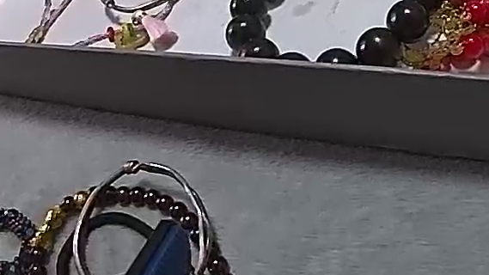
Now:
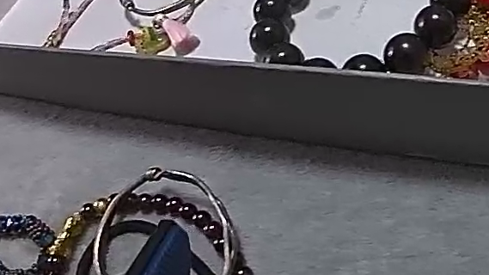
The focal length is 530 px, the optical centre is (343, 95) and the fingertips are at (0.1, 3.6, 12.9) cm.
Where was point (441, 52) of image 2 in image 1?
[413, 46]
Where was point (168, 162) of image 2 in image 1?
[145, 155]
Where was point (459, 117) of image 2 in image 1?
[430, 109]
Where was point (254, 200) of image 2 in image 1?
[229, 192]
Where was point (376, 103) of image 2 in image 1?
[349, 96]
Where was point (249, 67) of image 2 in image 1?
[226, 61]
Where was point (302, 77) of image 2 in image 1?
[278, 71]
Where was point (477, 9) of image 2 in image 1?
[449, 4]
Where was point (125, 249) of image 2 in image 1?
[104, 241]
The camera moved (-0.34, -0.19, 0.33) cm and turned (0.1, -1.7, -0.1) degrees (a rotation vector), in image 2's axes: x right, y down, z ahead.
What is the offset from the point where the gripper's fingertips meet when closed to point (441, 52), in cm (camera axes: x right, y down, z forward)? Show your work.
In image 1: (413, 46)
Lens distortion: small
With the camera's turn undone = (413, 46) rotated by (-0.1, 1.7, 0.1) degrees = (429, 47)
Shift in x = 429 - 441 = -12 px
Pixels from centre = 429 - 343 = 86 px
Depth = (focal length * move right - pixels from centre * move ahead) / shift = (530 * (-0.34) - 86 * 0.33) / (-12) = (-180.2 - 28.38) / (-12) = -208.58 / (-12) = 17.4 cm
Right of the camera = (x - centre x) * depth / focal length = (441 - 343) * 17.4 / 530 = 3.2 cm
Down from the camera = (y - centre y) * depth / focal length = (52 - 95) * 17.4 / 530 = -1.4 cm
From the fingertips = (right, down, depth) - fingertips = (3.2, -1.4, 17.4) - (0.1, 3.6, 12.9) = (3.1, -5.0, 4.5) cm
Between the fingers? no
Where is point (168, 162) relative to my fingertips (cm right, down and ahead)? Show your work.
In image 1: (145, 155)
Lens distortion: too large to triangulate
Depth by eye ≈ 16.7 cm
Right of the camera ≈ -5.8 cm
Down from the camera ≈ 2.2 cm
From the fingertips = (right, down, depth) - fingertips = (-5.8, 2.2, 16.7) - (0.1, 3.6, 12.9) = (-5.9, -1.4, 3.8) cm
Between the fingers? no
